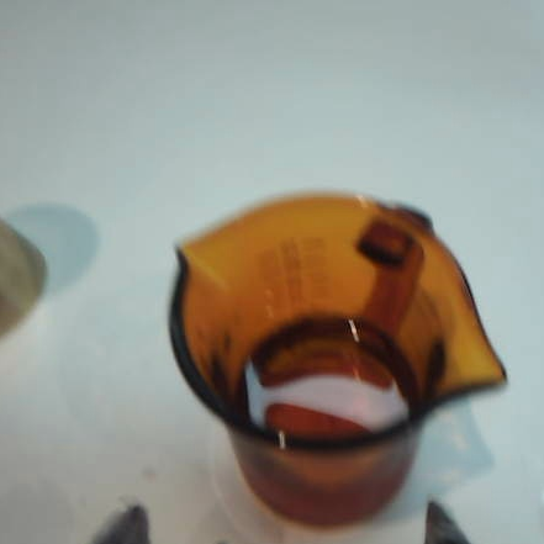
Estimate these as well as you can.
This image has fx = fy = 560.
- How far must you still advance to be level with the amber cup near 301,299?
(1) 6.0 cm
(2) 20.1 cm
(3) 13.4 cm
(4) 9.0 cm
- (1)
